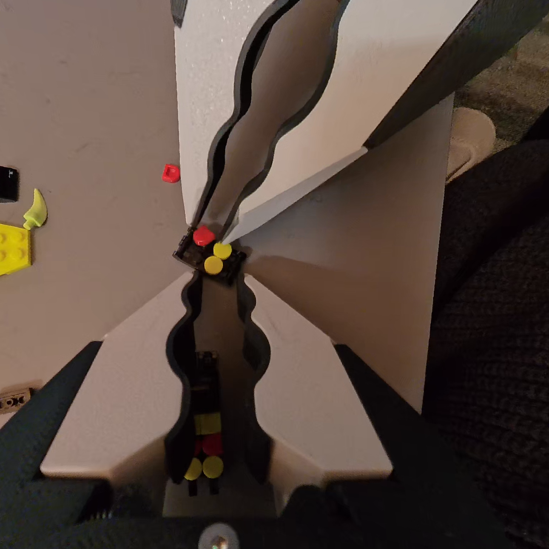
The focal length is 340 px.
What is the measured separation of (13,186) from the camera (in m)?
0.146

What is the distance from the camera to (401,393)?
15.5 centimetres

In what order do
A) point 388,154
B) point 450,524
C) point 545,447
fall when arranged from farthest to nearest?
point 388,154
point 545,447
point 450,524

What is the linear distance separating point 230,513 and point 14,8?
26.6cm

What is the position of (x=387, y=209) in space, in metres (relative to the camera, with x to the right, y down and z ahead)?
(0.053, -0.029, 0.184)

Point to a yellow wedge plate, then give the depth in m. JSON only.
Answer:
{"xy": [7, 253], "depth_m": 0.134}

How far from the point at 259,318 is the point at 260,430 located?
1.62 inches

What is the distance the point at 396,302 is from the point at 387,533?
0.404 feet

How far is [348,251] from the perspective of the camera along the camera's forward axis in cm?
17.2

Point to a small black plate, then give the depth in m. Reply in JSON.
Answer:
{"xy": [191, 255], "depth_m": 0.150}

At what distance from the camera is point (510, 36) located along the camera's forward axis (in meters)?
0.094

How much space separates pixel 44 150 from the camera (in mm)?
156

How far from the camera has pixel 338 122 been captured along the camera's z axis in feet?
0.353

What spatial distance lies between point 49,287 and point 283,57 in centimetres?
16.9

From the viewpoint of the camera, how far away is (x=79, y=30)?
18.1cm

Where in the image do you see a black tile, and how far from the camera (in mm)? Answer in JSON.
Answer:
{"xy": [7, 183], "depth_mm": 145}

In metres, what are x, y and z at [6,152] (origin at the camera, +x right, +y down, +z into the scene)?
(-0.127, -0.057, 0.152)

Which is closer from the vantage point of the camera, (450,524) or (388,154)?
(450,524)

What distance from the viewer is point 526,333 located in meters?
0.136
